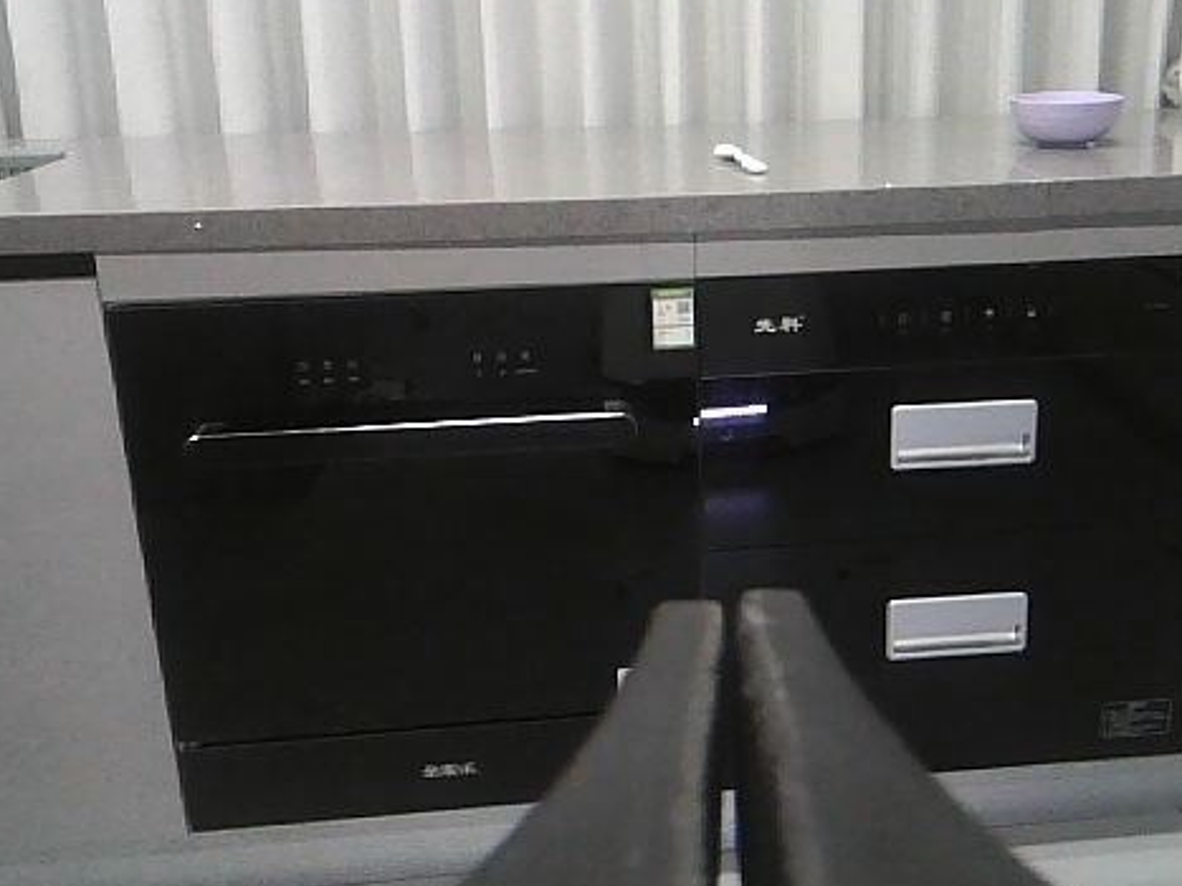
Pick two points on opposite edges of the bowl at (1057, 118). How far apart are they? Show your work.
Physical span ~ 11.3 cm
Endpoints: (1016, 118), (1114, 118)
Apparent span = 1114 - 1016 = 98 px
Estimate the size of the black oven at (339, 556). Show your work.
Physical span ~ 56.9 cm
Endpoints: (148, 567), (694, 536)
Apparent span = sqrt((694 - 148)**2 + (567 - 536)**2) = 547 px
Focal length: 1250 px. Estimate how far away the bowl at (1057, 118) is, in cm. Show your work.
Distance = focal length * physical span / apparent span = 1250 * 11.3 / 98 = 144.1 cm
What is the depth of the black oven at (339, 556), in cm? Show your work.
Distance = focal length * physical span / apparent span = 1250 * 56.9 / 547 = 130.0 cm
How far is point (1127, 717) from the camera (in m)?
1.53
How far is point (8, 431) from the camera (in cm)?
125.2
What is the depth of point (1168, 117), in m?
1.80
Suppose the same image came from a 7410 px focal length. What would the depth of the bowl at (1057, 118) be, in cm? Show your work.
Distance = focal length * physical span / apparent span = 7410 * 11.3 / 98 = 854.4 cm
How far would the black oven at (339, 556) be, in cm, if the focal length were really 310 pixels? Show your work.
Distance = focal length * physical span / apparent span = 310 * 56.9 / 547 = 32.2 cm
